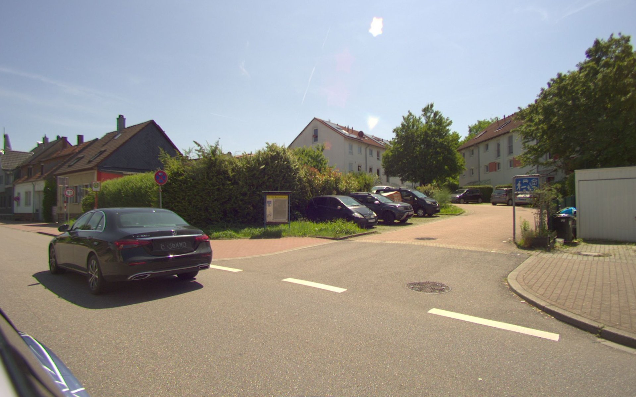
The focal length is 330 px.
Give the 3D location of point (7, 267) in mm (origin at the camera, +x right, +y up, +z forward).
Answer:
(-7828, -1759, 8475)

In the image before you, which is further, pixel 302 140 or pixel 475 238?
pixel 302 140

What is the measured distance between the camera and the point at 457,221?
1783 centimetres

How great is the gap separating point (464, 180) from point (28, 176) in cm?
5721

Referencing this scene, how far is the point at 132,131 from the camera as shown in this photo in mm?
32271

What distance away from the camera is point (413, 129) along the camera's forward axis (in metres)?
40.4

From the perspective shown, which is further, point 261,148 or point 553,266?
point 261,148

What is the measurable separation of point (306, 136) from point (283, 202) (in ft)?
122

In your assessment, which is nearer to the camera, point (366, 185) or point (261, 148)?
point (261, 148)

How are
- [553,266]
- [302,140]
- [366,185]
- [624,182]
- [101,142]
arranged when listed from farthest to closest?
[302,140] > [101,142] > [366,185] > [624,182] > [553,266]

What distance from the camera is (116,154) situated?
29.1 meters

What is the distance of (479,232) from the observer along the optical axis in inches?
498

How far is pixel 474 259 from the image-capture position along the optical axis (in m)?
8.06

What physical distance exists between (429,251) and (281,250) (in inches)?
174

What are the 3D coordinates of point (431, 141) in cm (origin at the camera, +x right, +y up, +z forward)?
(1381, 635, 3866)

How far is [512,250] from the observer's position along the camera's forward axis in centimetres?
883

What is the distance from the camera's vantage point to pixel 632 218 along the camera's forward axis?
10.7m

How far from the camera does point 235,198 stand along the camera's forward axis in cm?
1520

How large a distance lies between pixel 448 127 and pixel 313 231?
34.8 meters

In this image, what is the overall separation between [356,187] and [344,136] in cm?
2636

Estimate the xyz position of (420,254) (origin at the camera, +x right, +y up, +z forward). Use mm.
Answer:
(2794, -1457, 8625)

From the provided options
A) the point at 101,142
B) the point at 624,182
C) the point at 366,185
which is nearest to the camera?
the point at 624,182

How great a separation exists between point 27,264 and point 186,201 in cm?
638
